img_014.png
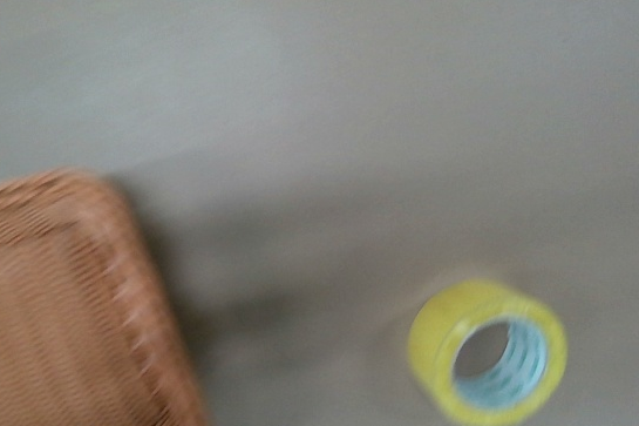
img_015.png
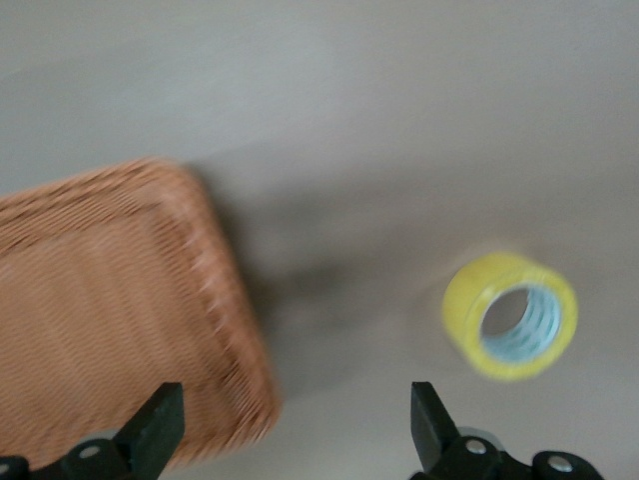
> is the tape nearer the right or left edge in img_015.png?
right
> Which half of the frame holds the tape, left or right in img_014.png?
right
